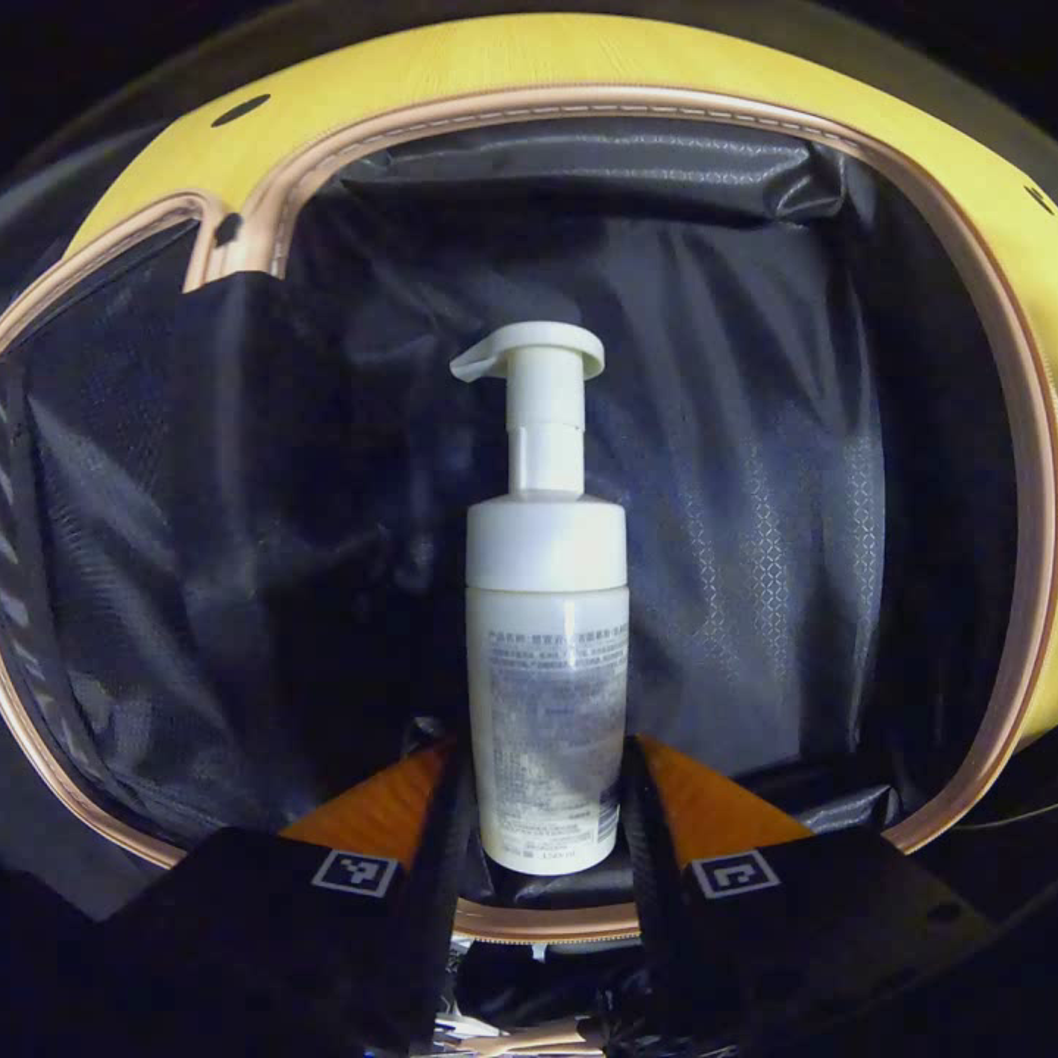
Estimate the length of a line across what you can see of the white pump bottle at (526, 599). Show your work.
Actual span ≈ 4.0 cm
Edge pixels: (466, 603), (627, 595)
Span in the image = √((627 - 466)² + (603 - 595)²) = 161 px
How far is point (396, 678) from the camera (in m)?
0.141
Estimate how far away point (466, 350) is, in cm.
14.5
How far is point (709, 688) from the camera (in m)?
0.161
